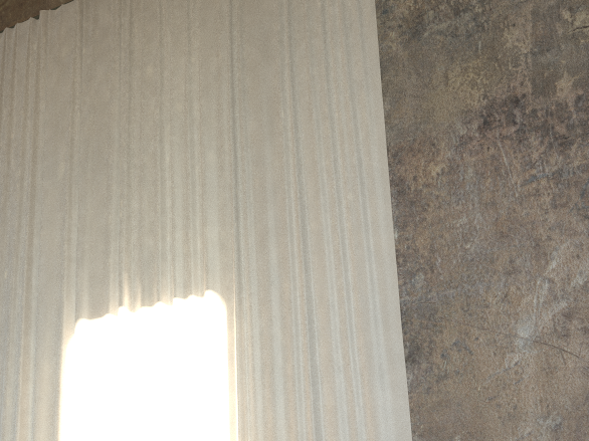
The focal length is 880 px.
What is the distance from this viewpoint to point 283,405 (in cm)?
796

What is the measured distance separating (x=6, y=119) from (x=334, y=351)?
5538 mm

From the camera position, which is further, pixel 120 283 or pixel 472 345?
pixel 120 283

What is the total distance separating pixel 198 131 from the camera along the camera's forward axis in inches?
382

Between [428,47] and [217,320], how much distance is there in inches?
131

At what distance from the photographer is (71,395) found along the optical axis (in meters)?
9.11

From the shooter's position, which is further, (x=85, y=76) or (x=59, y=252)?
(x=85, y=76)

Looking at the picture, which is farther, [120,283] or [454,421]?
[120,283]

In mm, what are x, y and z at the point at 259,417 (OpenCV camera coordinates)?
(-314, 1806, 8012)

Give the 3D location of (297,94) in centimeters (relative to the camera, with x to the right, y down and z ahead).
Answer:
(2, -124, 930)

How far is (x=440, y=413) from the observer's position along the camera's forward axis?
24.6 feet

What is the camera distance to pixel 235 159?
9272mm

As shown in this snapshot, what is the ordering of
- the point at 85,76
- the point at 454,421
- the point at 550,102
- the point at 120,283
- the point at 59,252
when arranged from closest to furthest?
the point at 454,421, the point at 550,102, the point at 120,283, the point at 59,252, the point at 85,76

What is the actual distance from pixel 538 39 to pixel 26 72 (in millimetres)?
6099

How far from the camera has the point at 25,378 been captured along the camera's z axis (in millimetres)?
9404

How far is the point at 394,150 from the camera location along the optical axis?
8.72 metres

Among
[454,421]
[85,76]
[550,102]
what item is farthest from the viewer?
[85,76]

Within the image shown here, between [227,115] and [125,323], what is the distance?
244cm

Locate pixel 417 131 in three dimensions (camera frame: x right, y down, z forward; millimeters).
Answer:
(1151, -815, 8698)

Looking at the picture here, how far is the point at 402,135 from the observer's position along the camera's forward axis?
8.75m

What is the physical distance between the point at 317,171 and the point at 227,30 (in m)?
2.15

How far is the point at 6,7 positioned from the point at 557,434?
9014 millimetres

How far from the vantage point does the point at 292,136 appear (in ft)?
29.7
